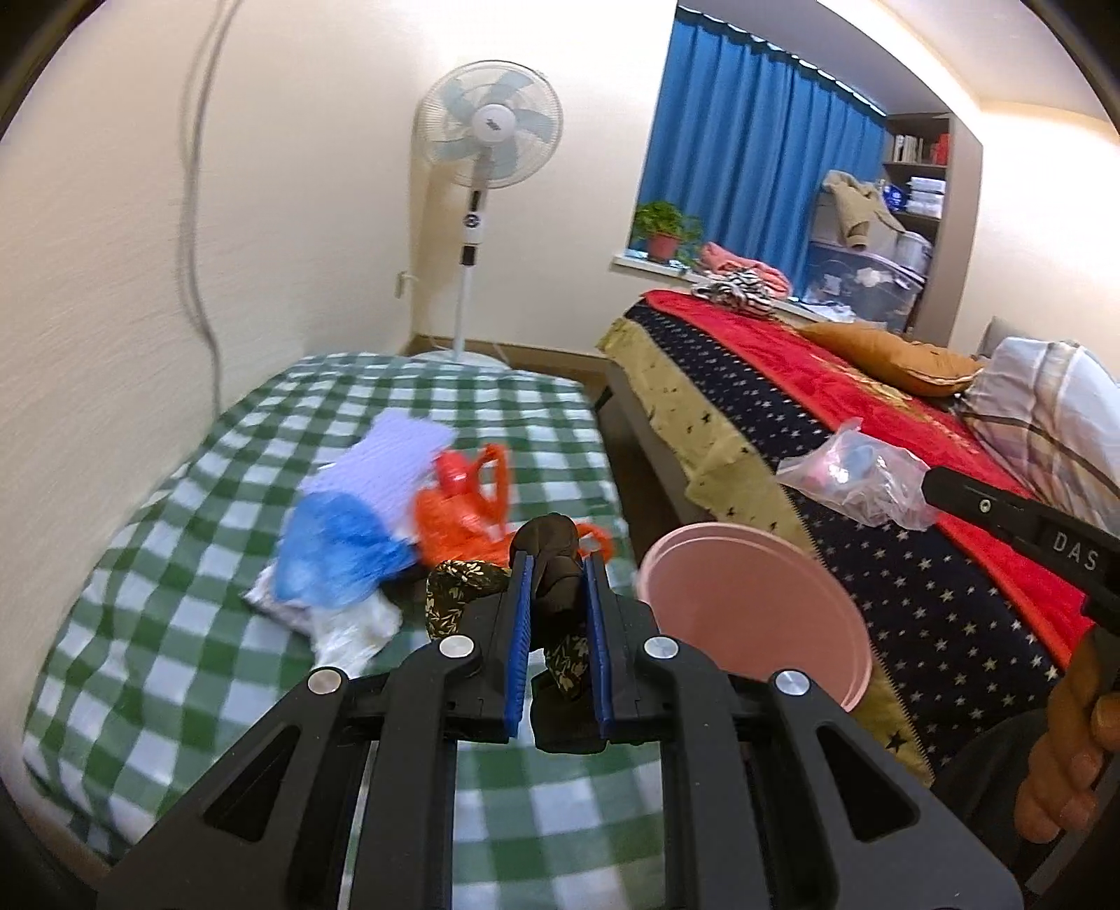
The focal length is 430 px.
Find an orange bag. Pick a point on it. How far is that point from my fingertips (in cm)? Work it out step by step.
Where the fingertips would meet: at (558, 570), depth ≈ 13.1 cm
Orange bag: at (456, 526), depth ≈ 28.8 cm
Ahead = object depth - fingertip depth = 28.8 - 13.1 = 15.7 cm
Right of the fingertips ≈ -7.0 cm
Down from the fingertips ≈ 1.2 cm
Straight-line distance = √(ahead² + right² + down²) = √(15.7² + (-7.0)² + 1.2²) = 17.2 cm
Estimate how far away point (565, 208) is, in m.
1.43
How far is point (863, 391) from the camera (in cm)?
59.0
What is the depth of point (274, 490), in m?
0.34
